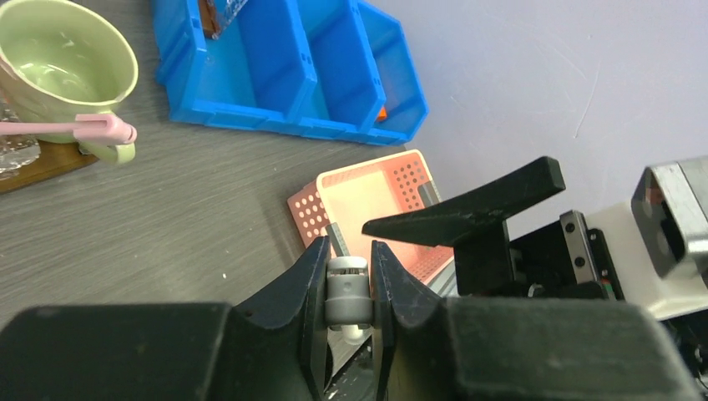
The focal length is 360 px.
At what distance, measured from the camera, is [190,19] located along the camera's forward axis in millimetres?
358

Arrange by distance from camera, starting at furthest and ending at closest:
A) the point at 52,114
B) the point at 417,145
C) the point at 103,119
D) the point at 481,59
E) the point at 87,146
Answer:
the point at 417,145 → the point at 481,59 → the point at 87,146 → the point at 52,114 → the point at 103,119

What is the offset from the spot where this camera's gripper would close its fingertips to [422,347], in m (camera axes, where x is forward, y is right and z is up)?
(-0.107, 0.011, 0.001)

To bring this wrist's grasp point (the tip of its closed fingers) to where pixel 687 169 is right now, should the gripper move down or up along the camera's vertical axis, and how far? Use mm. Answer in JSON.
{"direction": "up", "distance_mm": 32}

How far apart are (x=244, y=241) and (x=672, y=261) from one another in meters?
0.405

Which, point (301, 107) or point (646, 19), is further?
point (646, 19)

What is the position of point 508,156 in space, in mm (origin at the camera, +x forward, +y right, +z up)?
(734, 314, 91)

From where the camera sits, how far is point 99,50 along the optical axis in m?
0.307

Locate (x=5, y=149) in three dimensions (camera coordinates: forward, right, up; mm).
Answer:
(232, -226, 33)

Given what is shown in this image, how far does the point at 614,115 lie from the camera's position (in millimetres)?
619

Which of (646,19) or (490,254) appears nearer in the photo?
(490,254)

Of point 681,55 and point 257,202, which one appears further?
point 681,55

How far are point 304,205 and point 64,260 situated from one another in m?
0.262

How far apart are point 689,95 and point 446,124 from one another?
0.394 metres

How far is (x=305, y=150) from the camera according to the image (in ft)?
1.905

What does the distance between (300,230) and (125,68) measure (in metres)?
0.285

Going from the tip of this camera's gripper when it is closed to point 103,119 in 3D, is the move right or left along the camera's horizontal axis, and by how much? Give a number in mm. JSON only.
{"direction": "left", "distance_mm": 147}

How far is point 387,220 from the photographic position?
9.12 inches

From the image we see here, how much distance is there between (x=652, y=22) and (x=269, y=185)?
25.14 inches

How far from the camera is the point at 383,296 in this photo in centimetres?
8.6

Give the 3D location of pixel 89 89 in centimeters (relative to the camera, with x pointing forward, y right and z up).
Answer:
(33.5, -24.8, 10.5)

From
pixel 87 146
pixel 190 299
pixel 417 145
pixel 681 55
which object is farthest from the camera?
pixel 417 145

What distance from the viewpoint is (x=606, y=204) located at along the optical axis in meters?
0.665

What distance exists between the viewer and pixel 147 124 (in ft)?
1.336

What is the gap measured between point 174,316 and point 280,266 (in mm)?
459

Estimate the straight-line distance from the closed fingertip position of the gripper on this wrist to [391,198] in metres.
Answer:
0.566

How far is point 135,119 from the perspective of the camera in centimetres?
40.0
